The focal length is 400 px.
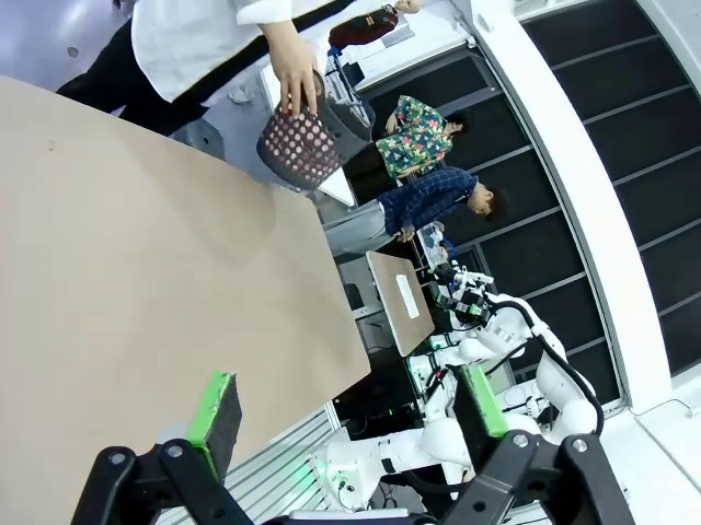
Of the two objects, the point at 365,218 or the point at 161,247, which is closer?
the point at 161,247

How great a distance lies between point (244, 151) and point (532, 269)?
3.403 metres

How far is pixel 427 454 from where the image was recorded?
931mm

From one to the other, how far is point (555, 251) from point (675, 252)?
150.9 cm

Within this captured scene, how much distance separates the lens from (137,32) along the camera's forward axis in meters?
0.681

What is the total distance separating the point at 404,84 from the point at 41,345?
5.461 metres

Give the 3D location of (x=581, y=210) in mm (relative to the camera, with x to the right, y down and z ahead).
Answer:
(2595, -654, 3902)

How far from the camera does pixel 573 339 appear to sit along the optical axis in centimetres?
402.8

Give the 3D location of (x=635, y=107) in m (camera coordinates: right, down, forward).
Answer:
(3.435, -1.935, 3.601)

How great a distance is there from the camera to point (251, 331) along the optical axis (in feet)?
2.406

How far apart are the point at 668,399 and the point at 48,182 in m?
5.127

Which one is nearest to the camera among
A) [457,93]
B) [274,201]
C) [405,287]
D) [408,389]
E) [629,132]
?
[274,201]

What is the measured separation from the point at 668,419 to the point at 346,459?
3.741 metres

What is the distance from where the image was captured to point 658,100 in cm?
345.4

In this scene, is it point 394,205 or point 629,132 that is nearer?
point 394,205

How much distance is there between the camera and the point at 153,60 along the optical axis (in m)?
0.737

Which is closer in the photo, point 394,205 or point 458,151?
point 394,205

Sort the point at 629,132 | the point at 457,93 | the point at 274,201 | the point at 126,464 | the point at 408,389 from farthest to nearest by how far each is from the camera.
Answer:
the point at 457,93 > the point at 629,132 > the point at 408,389 > the point at 274,201 > the point at 126,464

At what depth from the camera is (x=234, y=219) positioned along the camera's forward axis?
2.704 ft

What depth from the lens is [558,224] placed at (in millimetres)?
4204

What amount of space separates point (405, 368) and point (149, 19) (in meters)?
1.903

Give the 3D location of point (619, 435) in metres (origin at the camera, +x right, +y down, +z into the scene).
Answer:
(2.692, 1.666, 3.065)

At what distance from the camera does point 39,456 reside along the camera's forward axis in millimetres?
285
